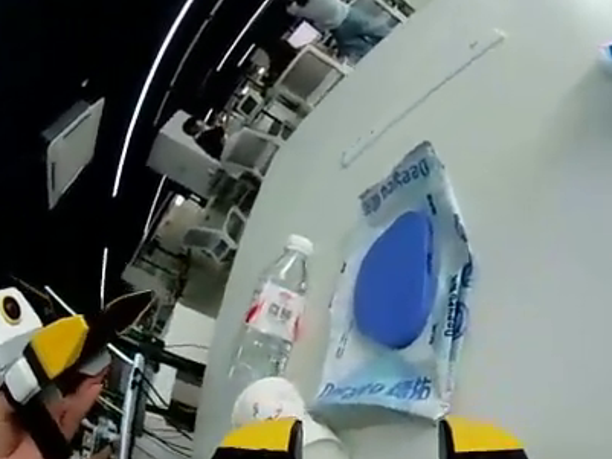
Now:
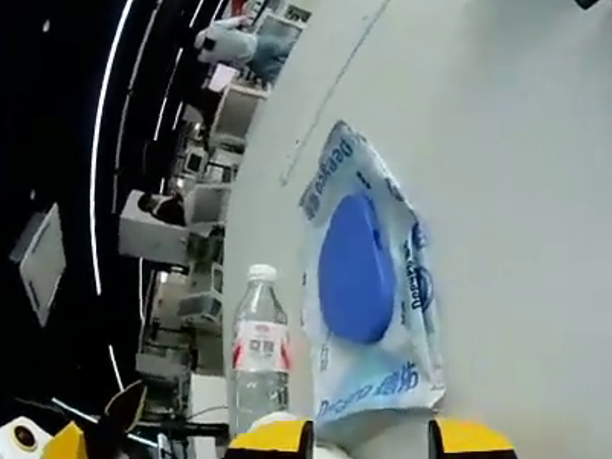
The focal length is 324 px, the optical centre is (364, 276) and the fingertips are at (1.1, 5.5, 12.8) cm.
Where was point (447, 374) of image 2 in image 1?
[455, 397]
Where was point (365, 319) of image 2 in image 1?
[394, 326]
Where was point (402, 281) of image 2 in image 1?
[440, 307]
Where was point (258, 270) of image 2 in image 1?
[298, 241]
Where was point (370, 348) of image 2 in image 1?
[390, 352]
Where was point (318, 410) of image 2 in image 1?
[322, 390]
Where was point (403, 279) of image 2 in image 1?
[442, 307]
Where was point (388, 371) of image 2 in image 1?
[402, 377]
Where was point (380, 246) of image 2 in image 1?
[430, 270]
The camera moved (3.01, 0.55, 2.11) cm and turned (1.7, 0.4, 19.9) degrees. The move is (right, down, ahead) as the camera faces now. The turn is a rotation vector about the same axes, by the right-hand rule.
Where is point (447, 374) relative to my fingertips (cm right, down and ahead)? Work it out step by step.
In image 1: (455, 397)
Lens distortion: too large to triangulate
Estimated depth ≈ 14.3 cm
Right of the camera ≈ 3.9 cm
Down from the camera ≈ 4.6 cm
From the fingertips = (right, down, depth) − fingertips = (3.9, 4.6, 14.3) − (1.1, 5.5, 12.8) = (2.8, -0.9, 1.5) cm
Between the fingers? no
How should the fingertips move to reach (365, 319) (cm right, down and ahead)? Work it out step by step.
In image 1: (394, 326)
Lens distortion: small
Without the rotation = (394, 326) rotated by (-1.7, -0.4, -19.9) degrees = (409, 323)
Shift in x = 409 − 365 = 44 px
Pixels from centre = 409 − 364 = 45 px
Depth = (focal length × move right − pixels from centre × move ahead) ÷ shift = (324 × 3.01 − 45 × 2.11) ÷ 44 = (975.24 − 94.95) ÷ 44 = 880.29 ÷ 44 = 20.0 cm
Right of the camera = (x − centre x) × depth ÷ focal length = (365 − 364) × 20.0 ÷ 324 = 0.1 cm
Down from the camera = (y − centre y) × depth ÷ focal length = (319 − 276) × 20.0 ÷ 324 = 2.7 cm
From the fingertips = (right, down, depth) − fingertips = (0.1, 2.7, 20.0) − (1.1, 5.5, 12.8) = (-1.0, -2.8, 7.2) cm
Between the fingers? no
